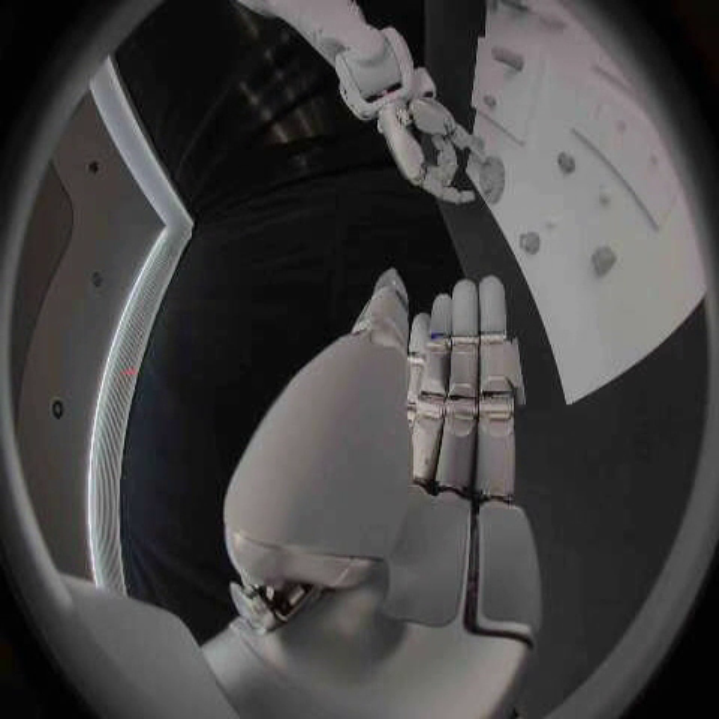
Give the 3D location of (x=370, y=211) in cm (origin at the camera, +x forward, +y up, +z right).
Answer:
(104.6, 66.5, 4.8)

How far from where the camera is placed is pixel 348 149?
3.786 feet

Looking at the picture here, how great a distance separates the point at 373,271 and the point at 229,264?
0.854 metres

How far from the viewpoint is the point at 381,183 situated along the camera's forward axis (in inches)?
45.22

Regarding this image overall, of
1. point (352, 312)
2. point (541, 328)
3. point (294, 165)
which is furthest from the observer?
point (294, 165)

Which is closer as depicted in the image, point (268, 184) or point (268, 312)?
point (268, 312)

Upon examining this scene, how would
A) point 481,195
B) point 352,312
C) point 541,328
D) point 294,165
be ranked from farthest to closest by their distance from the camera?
point 294,165 > point 352,312 > point 481,195 > point 541,328

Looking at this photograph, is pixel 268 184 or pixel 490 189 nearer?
pixel 490 189

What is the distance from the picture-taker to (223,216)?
4.012ft

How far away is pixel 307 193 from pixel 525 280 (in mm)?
1372

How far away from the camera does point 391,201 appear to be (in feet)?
3.509

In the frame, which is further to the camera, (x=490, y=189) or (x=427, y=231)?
(x=427, y=231)

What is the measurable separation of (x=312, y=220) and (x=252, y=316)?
565mm

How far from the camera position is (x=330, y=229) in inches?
40.01

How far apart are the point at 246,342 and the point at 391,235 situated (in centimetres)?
80.8

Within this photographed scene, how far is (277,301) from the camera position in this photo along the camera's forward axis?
0.881 metres

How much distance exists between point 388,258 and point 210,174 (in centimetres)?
148.5

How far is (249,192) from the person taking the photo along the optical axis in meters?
1.215

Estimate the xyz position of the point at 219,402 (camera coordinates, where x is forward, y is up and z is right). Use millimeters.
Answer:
(742, -148, -608)

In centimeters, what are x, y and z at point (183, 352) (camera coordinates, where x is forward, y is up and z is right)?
(84.8, 2.6, -95.4)

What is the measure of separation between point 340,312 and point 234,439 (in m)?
0.596

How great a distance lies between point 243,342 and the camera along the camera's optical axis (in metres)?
0.827

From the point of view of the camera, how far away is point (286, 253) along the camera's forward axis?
38.74 inches
